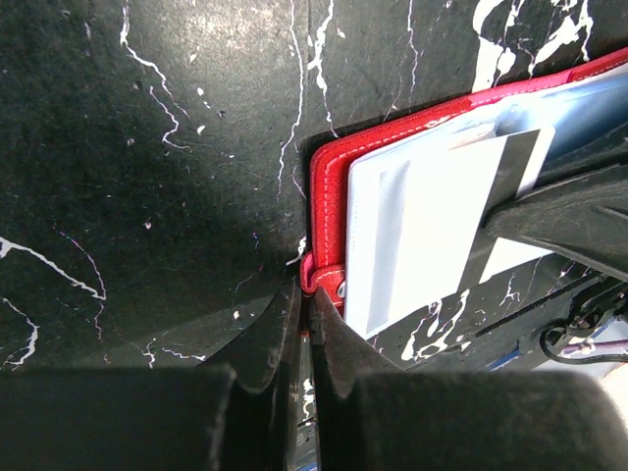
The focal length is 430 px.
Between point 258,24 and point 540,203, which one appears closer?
point 258,24

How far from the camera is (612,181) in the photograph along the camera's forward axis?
14.1 centimetres

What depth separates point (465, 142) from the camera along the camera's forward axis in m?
0.138

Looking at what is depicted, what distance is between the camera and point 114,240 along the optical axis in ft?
0.354

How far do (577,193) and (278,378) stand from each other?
0.127 meters

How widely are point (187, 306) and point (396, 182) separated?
0.077m

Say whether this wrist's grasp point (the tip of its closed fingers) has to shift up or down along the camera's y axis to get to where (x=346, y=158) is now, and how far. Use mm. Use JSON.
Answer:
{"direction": "up", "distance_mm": 41}

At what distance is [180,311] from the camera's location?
135 mm

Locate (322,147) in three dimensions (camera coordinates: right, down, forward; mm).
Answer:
(2, -25, 120)

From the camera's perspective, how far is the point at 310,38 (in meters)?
0.100

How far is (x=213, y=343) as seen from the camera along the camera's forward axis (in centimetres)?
15.4

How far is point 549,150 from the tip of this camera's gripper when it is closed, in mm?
110

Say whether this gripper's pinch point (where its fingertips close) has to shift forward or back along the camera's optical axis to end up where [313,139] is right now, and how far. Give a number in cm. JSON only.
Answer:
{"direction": "back", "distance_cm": 3.0}

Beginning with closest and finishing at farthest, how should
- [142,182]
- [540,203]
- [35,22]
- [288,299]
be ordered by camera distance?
[35,22], [142,182], [288,299], [540,203]

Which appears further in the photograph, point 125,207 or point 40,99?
point 125,207

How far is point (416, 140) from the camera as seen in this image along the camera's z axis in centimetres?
12.8

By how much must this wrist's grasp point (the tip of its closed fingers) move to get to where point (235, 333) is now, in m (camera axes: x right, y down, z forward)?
(-0.025, 0.017, 0.007)

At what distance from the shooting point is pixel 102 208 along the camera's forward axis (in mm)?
101

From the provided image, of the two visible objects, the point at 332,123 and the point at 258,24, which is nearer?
the point at 258,24

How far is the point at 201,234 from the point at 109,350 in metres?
0.050

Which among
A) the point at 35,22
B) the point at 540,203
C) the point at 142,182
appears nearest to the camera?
the point at 35,22

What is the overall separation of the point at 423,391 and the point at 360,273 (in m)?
0.119

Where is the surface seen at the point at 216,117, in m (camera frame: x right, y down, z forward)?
(-0.023, -0.028, 0.101)

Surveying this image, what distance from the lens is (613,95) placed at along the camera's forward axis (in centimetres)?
16.5

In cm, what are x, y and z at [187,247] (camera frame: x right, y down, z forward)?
(-3.6, 0.4, 12.1)

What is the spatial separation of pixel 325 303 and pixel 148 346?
0.206ft

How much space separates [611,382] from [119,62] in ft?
2.881
